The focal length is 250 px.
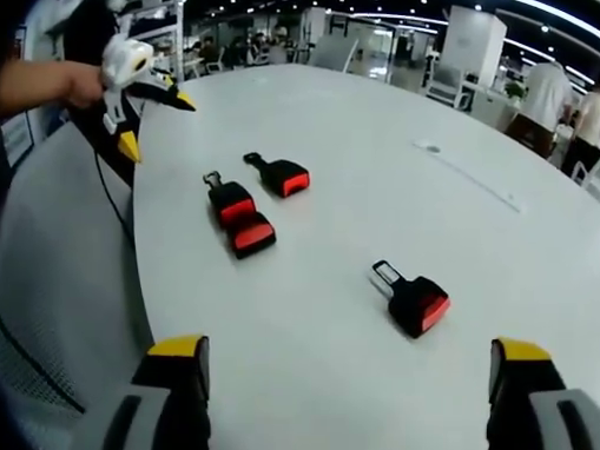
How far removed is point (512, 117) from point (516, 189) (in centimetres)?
265.5

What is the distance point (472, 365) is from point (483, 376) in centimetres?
1.8

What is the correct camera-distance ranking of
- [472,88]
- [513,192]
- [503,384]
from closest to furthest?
[503,384]
[513,192]
[472,88]

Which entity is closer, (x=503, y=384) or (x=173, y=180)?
(x=503, y=384)

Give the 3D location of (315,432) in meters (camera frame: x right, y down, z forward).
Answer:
(0.004, 0.158, 0.141)

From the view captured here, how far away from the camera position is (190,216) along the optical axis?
0.330 metres

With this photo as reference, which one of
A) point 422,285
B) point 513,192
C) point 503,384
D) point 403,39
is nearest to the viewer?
point 503,384

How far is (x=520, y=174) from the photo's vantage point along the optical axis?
1.476ft

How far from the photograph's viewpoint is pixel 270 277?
10.02 inches

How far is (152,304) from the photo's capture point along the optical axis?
0.227 meters

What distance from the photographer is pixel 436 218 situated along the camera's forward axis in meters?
0.319

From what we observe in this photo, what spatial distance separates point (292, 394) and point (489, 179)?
0.532 metres

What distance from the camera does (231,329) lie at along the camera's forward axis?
0.692 feet

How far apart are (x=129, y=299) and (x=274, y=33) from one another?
558.5cm

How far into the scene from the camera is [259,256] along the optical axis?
10.83 inches

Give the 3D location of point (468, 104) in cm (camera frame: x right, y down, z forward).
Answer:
(206.5, -158.7, 236.4)

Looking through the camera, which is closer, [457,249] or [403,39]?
[457,249]

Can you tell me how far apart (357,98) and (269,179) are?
661 millimetres

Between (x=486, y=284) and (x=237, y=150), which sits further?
(x=237, y=150)

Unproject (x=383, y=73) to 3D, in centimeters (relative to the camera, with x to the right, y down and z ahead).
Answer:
(144.0, -284.9, 383.6)

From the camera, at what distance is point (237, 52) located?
415.4cm

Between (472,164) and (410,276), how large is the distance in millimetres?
393

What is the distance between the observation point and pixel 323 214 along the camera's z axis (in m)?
0.325
